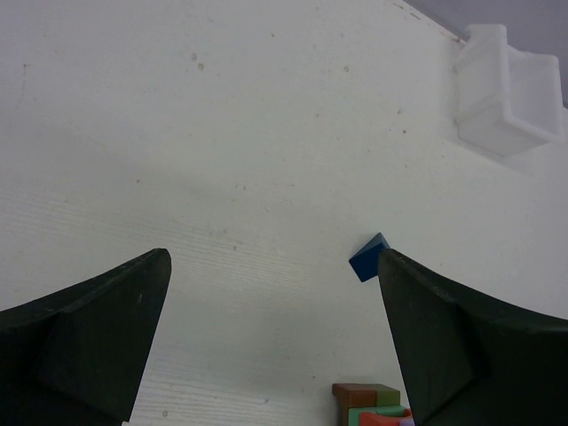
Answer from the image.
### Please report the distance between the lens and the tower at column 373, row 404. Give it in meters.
0.31 m

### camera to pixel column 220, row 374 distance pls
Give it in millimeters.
292 mm

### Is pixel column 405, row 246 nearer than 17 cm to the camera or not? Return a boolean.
false

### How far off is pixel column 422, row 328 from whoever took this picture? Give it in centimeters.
10 cm

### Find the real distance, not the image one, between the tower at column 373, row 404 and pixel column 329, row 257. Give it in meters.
0.14 m

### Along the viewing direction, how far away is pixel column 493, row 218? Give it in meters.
0.49 m

